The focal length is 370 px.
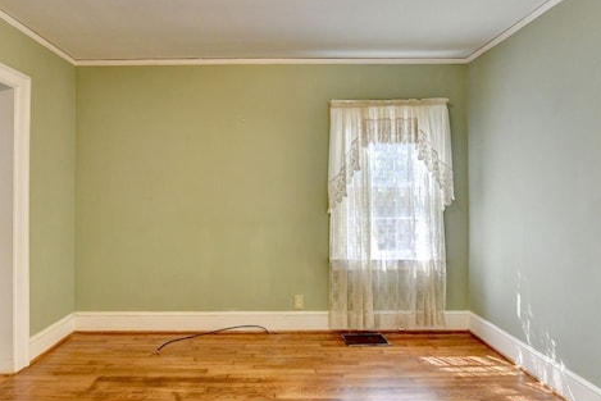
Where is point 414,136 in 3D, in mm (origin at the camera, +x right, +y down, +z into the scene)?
(1031, -582, 3422)

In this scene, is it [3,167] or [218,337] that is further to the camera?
[218,337]

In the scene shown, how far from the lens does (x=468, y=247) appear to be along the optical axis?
357cm

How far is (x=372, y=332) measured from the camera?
3468mm

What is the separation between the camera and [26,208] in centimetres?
272

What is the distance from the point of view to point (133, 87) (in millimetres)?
3426

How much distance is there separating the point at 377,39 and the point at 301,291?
7.53 feet

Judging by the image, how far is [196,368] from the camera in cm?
276

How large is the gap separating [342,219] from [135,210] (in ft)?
6.36

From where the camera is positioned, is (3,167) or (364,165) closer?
(3,167)

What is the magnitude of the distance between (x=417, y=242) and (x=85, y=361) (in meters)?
2.92

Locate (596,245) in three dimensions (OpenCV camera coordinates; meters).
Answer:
(1.68, 0.25, 2.19)

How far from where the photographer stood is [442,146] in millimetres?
3427

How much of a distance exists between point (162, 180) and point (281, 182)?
44.1 inches

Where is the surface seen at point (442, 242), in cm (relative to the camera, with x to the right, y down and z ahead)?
(129, 38, 344)

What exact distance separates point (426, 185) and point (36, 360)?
11.6ft

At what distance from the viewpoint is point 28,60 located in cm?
276

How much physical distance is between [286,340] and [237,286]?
0.66 metres

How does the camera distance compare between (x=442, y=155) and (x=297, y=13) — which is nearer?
(x=297, y=13)

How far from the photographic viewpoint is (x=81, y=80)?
3.41 meters

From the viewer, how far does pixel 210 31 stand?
282cm
